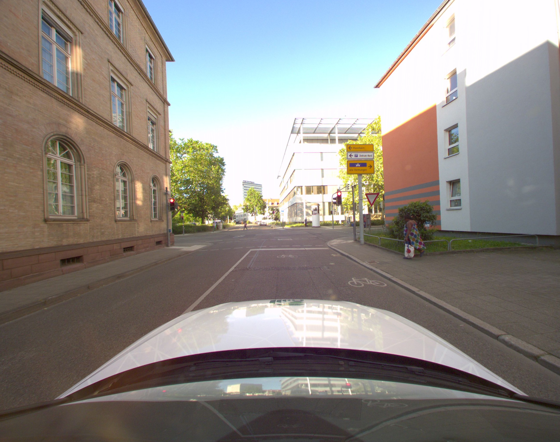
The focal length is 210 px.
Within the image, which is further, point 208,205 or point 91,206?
point 208,205

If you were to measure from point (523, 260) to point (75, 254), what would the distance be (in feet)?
46.2

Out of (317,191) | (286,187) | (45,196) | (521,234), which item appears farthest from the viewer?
(286,187)

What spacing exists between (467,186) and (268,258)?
1021 centimetres

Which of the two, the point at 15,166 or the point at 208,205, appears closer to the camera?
the point at 15,166

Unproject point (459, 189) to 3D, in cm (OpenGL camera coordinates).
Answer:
(918, 159, -1097)

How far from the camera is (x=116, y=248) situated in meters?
9.29

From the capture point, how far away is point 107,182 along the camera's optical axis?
29.5 feet

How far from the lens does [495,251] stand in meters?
7.27

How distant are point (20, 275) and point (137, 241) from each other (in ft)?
17.6

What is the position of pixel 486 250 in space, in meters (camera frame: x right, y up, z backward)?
(7.24, -1.08, -7.48)

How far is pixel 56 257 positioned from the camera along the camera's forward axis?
656 cm

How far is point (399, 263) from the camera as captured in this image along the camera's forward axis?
264 inches

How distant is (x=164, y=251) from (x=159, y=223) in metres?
2.70

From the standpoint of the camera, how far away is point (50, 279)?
6129mm

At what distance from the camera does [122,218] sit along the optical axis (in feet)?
33.5

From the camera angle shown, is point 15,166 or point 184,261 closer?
point 15,166

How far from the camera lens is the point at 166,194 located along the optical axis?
14011 millimetres

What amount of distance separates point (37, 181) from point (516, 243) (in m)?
16.0

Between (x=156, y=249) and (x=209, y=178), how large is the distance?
2284cm

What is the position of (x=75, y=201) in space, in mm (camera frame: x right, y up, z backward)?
(-7645, 670, -7672)

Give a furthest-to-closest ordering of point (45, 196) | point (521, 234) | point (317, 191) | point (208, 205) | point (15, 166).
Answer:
point (317, 191) → point (208, 205) → point (521, 234) → point (45, 196) → point (15, 166)

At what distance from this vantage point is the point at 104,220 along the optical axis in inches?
344
